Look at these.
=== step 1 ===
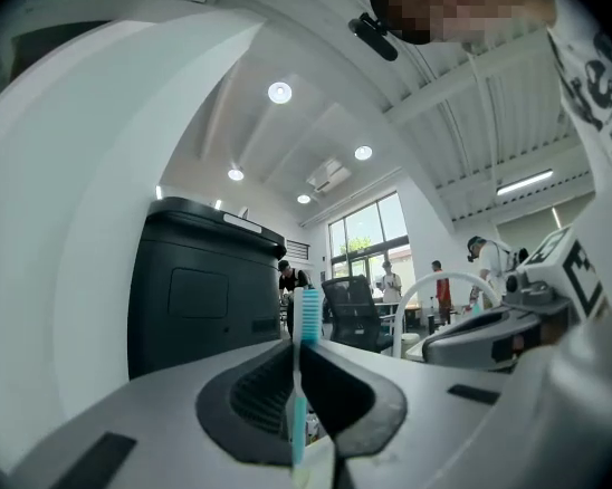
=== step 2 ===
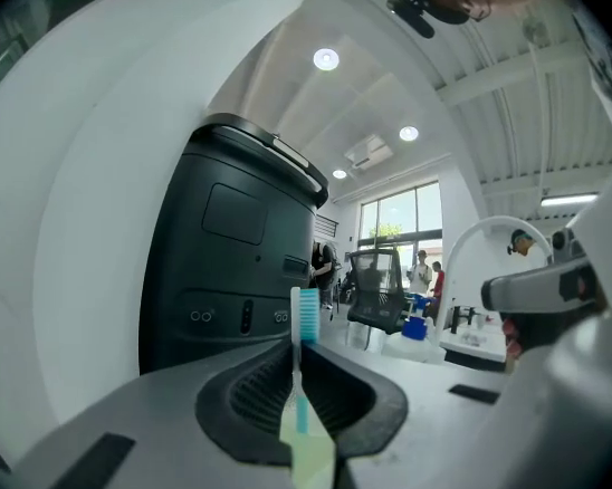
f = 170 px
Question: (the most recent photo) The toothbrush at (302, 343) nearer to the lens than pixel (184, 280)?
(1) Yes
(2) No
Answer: (1) Yes

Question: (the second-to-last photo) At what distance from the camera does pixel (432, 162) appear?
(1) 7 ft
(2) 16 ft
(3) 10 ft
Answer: (1) 7 ft

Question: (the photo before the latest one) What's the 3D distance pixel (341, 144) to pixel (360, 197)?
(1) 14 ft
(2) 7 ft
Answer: (2) 7 ft

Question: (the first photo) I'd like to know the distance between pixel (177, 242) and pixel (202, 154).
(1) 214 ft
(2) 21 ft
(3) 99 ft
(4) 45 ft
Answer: (2) 21 ft

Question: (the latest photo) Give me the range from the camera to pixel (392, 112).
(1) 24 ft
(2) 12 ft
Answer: (2) 12 ft

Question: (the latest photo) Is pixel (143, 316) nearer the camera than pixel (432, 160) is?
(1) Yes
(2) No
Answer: (1) Yes

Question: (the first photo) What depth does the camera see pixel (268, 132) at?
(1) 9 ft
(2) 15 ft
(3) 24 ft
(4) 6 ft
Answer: (2) 15 ft

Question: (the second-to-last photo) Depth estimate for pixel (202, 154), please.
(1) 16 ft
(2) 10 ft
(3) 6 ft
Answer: (1) 16 ft

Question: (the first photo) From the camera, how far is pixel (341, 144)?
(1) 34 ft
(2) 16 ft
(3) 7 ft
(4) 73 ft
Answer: (2) 16 ft

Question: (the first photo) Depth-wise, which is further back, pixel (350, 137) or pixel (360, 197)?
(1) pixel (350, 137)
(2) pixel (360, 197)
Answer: (2) pixel (360, 197)

